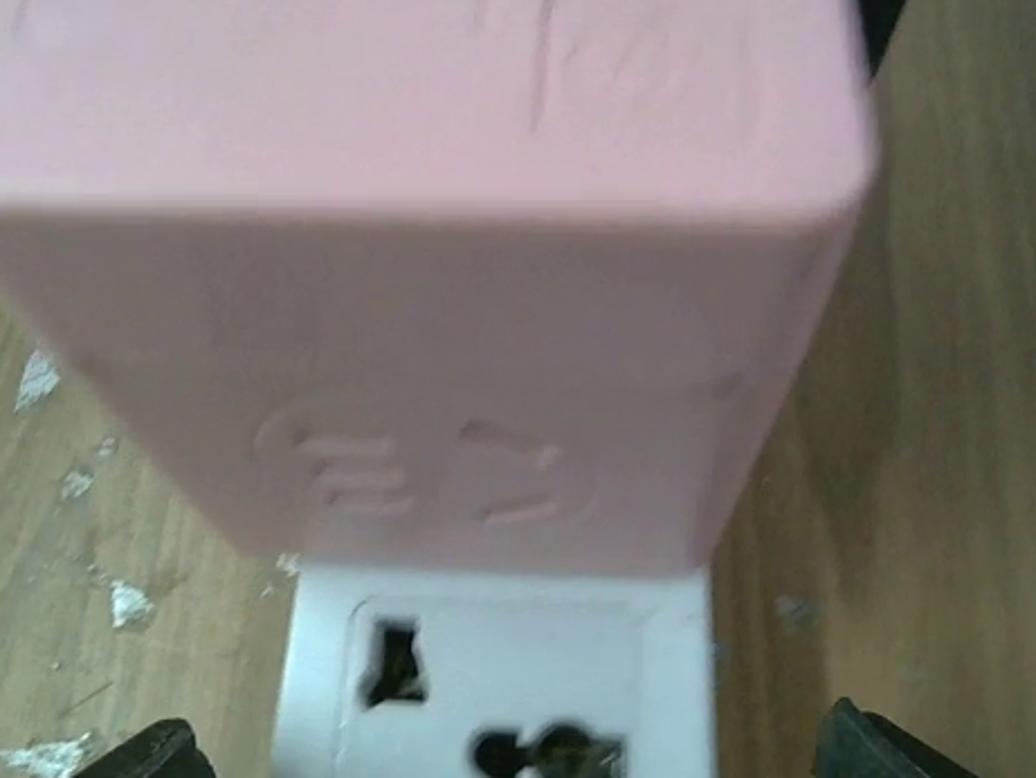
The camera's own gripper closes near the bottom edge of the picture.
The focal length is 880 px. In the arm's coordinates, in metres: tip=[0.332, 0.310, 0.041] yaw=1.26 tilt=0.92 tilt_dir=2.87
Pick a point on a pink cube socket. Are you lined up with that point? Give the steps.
Pink cube socket: pixel (437, 232)
Where the gripper would land, going straight down: (518, 768)
Gap right in the image ≈ -0.001 m
Gap up in the image ≈ 0.022 m
Image right, in the arm's axes = (cos(yaw), sin(yaw)) = (cos(1.26), sin(1.26)) = (0.306, 0.952)
Image up, in the arm's axes = (-sin(yaw), cos(yaw)) = (-0.952, 0.306)
Move = gap right · image right + gap up · image up = -0.001 · (0.306, 0.952) + 0.022 · (-0.952, 0.306) = (-0.021, 0.006) m
Goal = tip + move = (0.332, 0.310) + (-0.021, 0.006) = (0.311, 0.316) m
Length of the move = √((-0.021)² + 0.006²) = 0.022 m
Lined up (within 0.02 m)? 0.022 ≥ 0.02, so no
